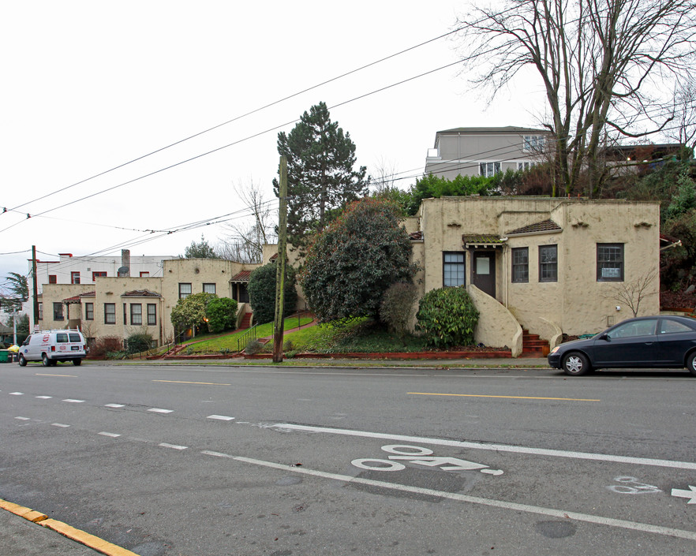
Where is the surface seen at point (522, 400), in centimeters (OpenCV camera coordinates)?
(327, 229, 903)

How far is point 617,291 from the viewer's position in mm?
18226

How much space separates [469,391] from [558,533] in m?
6.61

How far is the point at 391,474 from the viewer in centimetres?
530

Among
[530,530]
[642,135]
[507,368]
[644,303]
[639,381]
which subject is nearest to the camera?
[530,530]

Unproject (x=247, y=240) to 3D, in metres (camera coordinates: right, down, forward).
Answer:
(-10.88, -4.09, 52.21)

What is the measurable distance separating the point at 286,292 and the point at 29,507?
26.7m

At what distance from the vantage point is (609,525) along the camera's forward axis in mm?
3909

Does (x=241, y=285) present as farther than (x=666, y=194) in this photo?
Yes

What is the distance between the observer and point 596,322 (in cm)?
1839

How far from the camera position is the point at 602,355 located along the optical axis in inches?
479

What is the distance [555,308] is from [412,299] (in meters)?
5.49

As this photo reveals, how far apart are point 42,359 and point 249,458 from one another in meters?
27.2

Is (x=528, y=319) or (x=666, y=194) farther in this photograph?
(x=666, y=194)

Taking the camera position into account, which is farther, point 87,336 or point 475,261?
point 87,336

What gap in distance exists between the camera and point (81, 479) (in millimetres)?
5775

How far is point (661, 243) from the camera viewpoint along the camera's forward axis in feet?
70.0

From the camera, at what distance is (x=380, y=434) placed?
697cm

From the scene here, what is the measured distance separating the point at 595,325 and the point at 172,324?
28.6 metres

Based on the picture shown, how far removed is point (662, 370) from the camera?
13115 mm

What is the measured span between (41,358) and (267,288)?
13546 mm

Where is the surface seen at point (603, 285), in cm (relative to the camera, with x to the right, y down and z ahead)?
(970, 30, 1834)

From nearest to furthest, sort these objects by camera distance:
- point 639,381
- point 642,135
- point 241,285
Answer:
point 639,381, point 642,135, point 241,285
